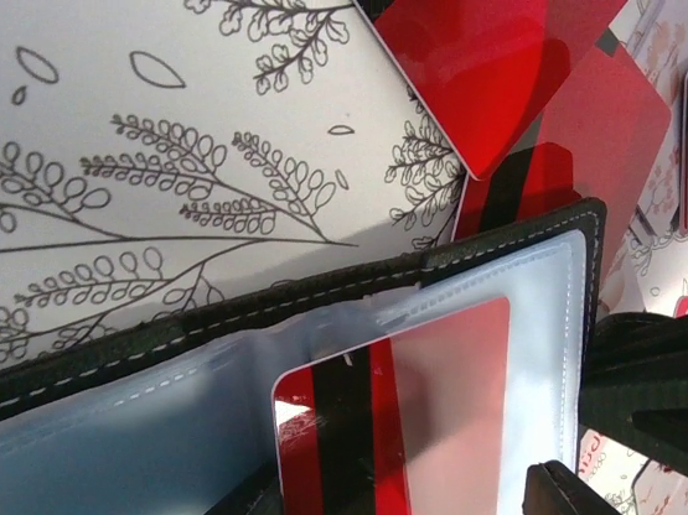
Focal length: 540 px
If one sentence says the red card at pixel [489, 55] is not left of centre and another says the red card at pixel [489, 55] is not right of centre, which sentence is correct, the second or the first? the first
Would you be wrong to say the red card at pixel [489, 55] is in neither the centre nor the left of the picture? no
